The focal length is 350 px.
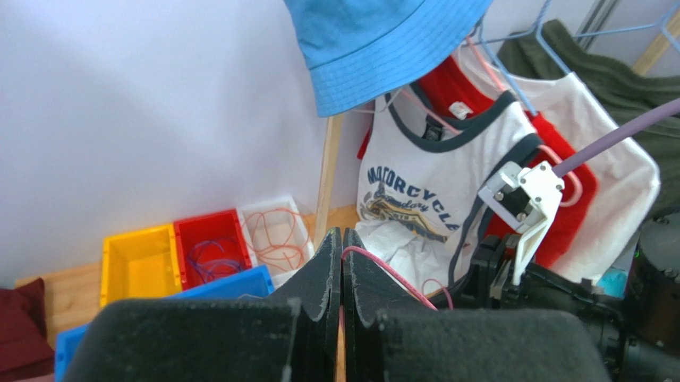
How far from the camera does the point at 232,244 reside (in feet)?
2.42

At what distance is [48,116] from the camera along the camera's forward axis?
46.5cm

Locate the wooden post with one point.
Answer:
(328, 175)

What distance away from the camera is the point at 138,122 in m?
0.52

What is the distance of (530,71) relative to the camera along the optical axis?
2.123 feet

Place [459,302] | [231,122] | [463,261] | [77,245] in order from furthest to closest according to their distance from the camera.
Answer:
[77,245] > [231,122] > [463,261] > [459,302]

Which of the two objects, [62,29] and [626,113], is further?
[626,113]

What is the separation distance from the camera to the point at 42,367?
1.697 feet

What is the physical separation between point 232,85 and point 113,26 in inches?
6.40

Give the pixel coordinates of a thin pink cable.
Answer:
(377,260)

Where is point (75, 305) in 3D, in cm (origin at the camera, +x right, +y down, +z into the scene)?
(-49.0, 20.2, 62.0)

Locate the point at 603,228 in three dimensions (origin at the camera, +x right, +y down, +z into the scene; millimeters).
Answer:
(319, 42, 421)

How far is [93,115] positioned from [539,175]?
0.56m

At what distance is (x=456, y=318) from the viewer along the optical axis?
1.26 inches

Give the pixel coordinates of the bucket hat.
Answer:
[375,48]

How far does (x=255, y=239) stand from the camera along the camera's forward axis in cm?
75.2

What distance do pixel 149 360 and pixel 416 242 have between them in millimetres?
727

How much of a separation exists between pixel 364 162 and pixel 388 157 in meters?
0.10

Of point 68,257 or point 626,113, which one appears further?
point 68,257

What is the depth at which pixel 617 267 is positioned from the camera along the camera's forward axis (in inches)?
27.46
